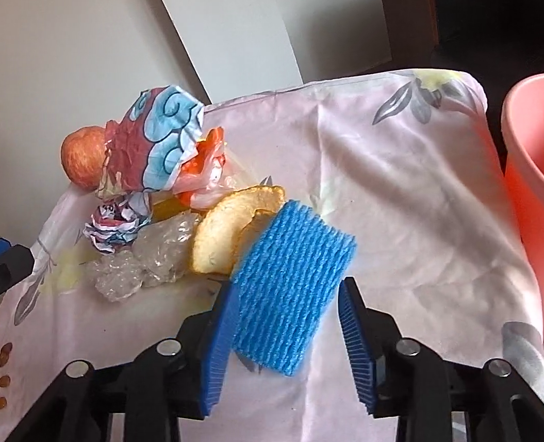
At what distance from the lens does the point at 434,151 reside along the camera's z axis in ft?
0.71

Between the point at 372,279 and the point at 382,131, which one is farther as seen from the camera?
the point at 382,131

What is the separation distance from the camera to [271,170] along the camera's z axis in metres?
0.28

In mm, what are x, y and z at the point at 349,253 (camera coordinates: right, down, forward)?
(45, 19, 182)

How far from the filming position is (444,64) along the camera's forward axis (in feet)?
1.87

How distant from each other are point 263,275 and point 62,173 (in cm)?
106.2

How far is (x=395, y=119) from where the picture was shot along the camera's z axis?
0.852ft

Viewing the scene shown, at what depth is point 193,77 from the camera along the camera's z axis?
2.870 feet

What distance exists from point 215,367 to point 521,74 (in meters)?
0.71

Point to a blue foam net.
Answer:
[291,278]

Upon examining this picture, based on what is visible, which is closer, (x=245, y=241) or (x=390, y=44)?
(x=245, y=241)

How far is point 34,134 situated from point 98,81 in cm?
29.0

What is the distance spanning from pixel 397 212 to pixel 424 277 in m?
0.05

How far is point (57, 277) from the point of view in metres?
0.28

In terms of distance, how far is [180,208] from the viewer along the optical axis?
0.754 feet

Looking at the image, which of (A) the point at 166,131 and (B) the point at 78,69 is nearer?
(A) the point at 166,131

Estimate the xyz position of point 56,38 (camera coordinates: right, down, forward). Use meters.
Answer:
(-0.625, -0.505, 0.639)

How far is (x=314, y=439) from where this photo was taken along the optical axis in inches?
5.12
